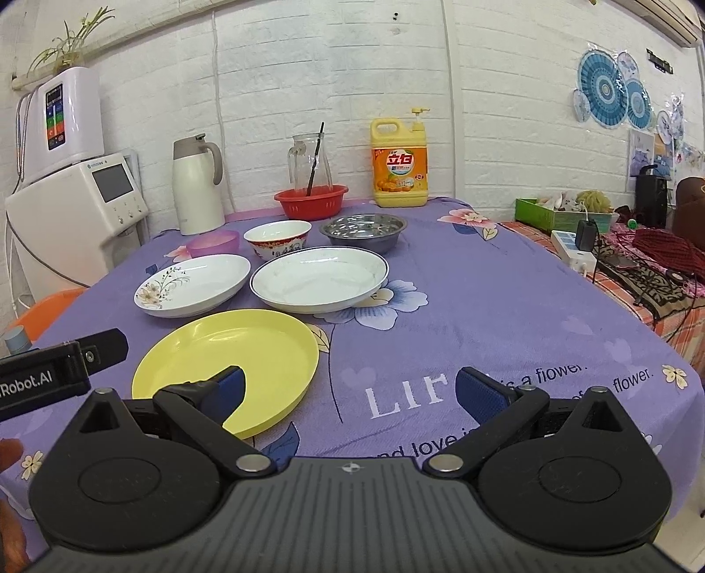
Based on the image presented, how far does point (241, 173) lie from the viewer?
865 millimetres

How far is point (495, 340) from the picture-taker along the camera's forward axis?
0.30 metres

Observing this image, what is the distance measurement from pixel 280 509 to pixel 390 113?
95.4 centimetres

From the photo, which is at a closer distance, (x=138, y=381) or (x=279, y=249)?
(x=138, y=381)

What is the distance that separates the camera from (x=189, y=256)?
60.4cm

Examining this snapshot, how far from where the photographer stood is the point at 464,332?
31.9 centimetres

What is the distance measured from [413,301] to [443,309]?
3.9cm

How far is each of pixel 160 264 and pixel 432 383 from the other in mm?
576

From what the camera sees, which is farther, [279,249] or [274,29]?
[274,29]

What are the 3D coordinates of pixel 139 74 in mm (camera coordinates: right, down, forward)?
(-645, -644, 679)

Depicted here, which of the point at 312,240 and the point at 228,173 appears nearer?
the point at 312,240

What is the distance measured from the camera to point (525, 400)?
0.256 ft

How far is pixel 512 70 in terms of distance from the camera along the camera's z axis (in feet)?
2.56

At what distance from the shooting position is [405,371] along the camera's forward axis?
10.79 inches

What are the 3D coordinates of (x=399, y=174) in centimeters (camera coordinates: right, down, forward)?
(12.0, -28.6, 79.9)

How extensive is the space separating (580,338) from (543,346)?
0.171 ft

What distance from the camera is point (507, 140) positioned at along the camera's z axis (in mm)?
883

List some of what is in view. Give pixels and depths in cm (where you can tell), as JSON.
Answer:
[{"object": "detergent bottle", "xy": [399, 163], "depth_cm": 78.7}, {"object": "small bowl", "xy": [214, 243]}, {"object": "rimmed plate", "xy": [320, 278], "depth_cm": 45.0}, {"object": "ceramic bowl", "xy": [278, 238]}, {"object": "tablecloth", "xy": [463, 300], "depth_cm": 37.8}, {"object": "floral plate", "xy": [194, 284], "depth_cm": 46.7}]
